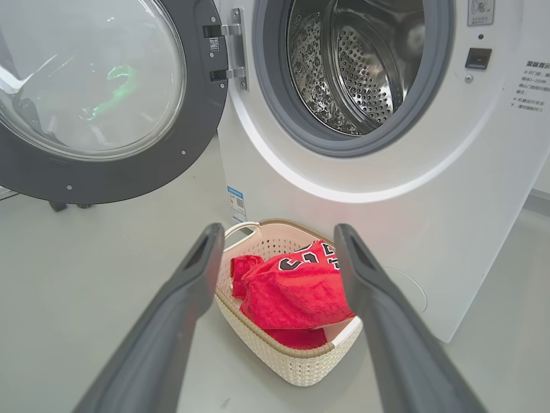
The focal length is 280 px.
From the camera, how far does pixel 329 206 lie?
20.73 inches

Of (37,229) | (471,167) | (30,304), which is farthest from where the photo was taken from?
(37,229)

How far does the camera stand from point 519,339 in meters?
0.482

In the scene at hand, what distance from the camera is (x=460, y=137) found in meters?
0.360

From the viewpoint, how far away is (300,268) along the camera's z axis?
44.5 cm

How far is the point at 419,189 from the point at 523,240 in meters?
0.544

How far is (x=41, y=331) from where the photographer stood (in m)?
0.546

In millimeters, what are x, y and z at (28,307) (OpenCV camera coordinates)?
(-565, 229, 604)

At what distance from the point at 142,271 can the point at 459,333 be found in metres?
0.712

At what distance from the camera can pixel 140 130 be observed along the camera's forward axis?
0.477 m

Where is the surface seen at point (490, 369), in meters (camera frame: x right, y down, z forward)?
(0.355, 0.268, 0.442)

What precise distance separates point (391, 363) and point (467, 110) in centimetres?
38.2

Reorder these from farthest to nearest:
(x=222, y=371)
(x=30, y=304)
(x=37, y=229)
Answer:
(x=37, y=229) → (x=30, y=304) → (x=222, y=371)

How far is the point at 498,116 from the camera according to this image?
1.042ft

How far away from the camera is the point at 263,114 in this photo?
563 mm

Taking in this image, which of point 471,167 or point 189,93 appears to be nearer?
point 471,167

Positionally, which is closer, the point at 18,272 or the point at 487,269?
the point at 487,269

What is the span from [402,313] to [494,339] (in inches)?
23.32

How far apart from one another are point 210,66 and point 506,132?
0.454 meters

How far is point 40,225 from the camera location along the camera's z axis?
905mm

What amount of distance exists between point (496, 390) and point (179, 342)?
563 millimetres

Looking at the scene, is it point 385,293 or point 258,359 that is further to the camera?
point 258,359

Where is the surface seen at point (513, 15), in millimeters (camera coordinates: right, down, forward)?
(238, -191, 289)
